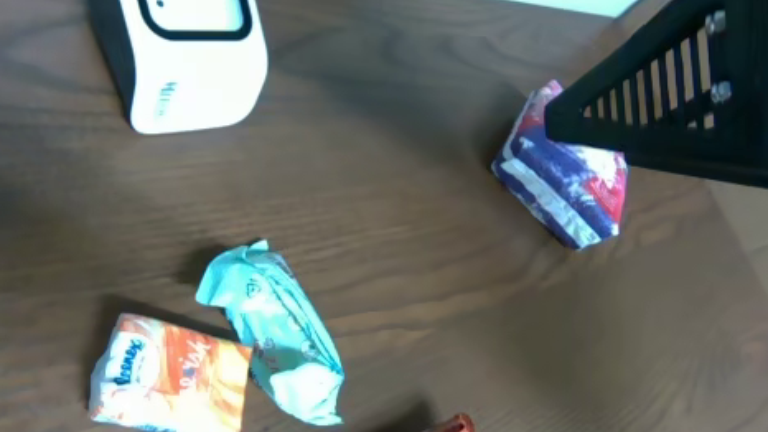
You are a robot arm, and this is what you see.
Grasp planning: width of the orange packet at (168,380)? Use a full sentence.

In reality, the orange packet at (168,380) is 2.9 in wide.

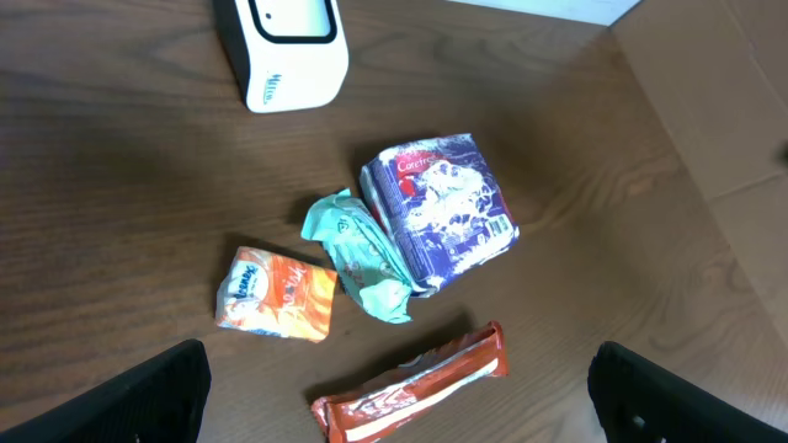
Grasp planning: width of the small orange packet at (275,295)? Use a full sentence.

In reality, the small orange packet at (275,295) is 2.1 in wide.

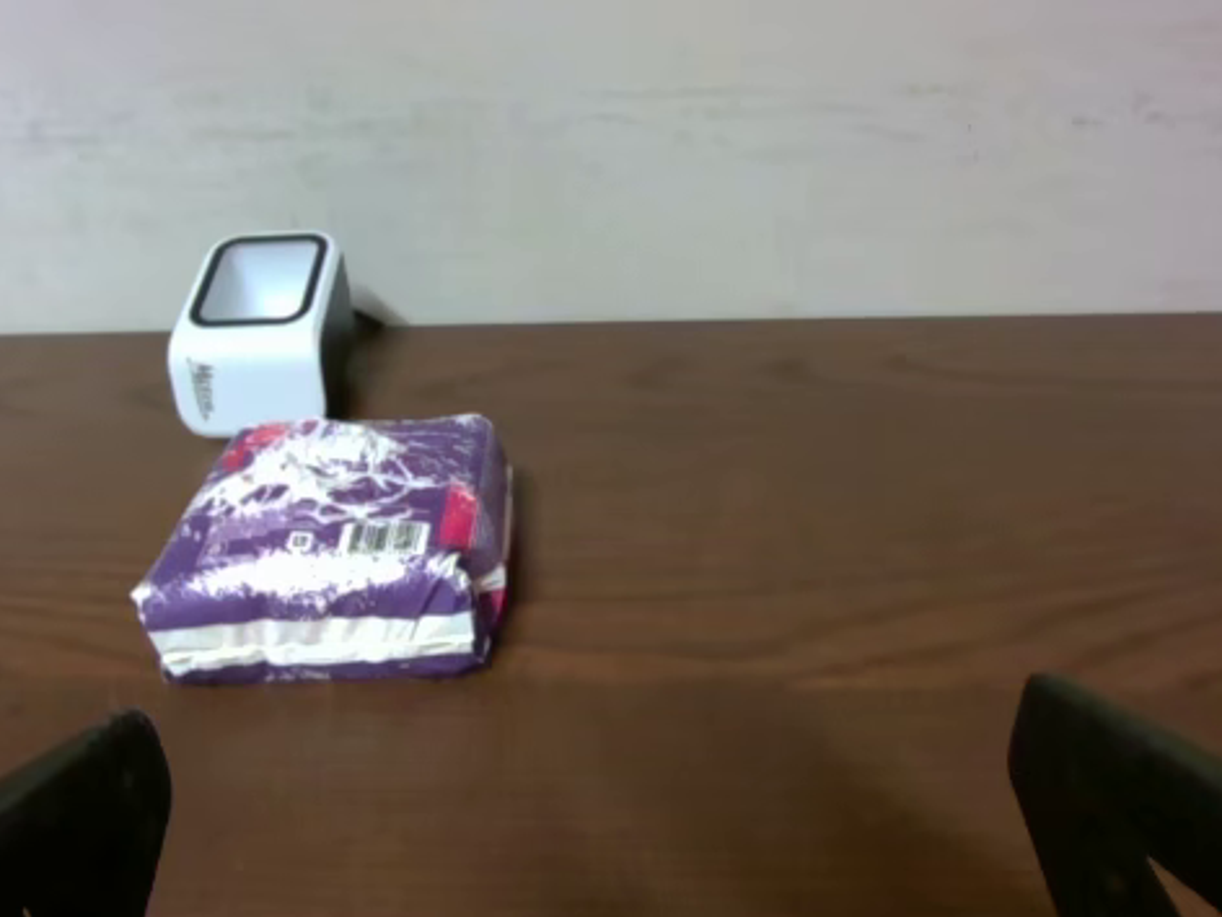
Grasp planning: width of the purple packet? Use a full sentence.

In reality, the purple packet is 5.1 in wide.

